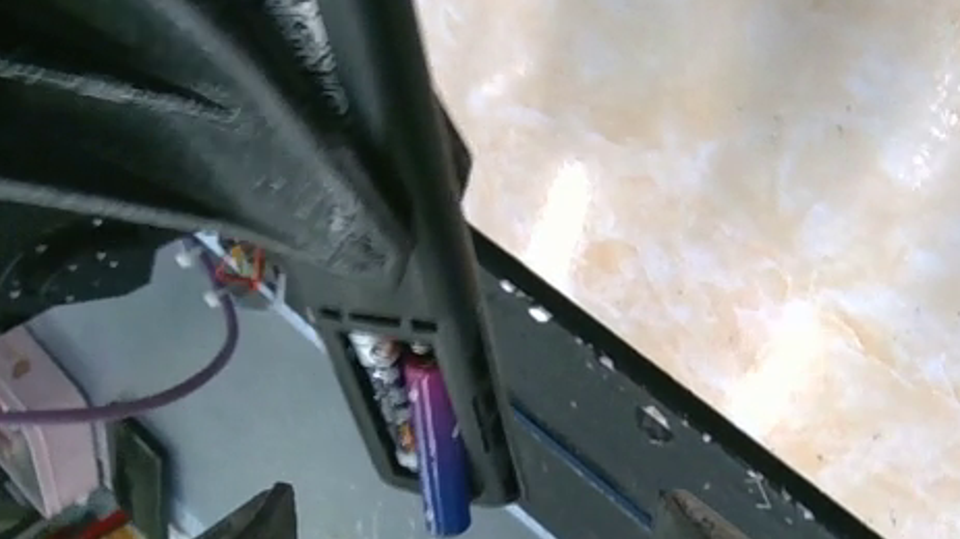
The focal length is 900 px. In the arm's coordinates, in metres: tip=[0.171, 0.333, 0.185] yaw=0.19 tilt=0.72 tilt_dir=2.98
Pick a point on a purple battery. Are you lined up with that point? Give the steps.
Purple battery: pixel (434, 413)
Going straight down, the gripper lands at: (863, 177)
Gap right in the image ≈ -0.028 m
Gap up in the image ≈ -0.008 m
Image right, in the arm's axes = (cos(yaw), sin(yaw)) = (cos(0.19), sin(0.19)) = (0.982, 0.189)
Image up, in the arm's axes = (-sin(yaw), cos(yaw)) = (-0.189, 0.982)
Move = gap right × image right + gap up × image up = -0.028 × (0.982, 0.189) + (-0.008) × (-0.189, 0.982) = (-0.026, -0.013) m
Goal = tip + move = (0.171, 0.333) + (-0.026, -0.013) = (0.145, 0.320) m
Length of the move = √((-0.026)² + (-0.013)²) = 0.029 m
Lined up (within 0.02 m)? 0.029 ≥ 0.02, so no
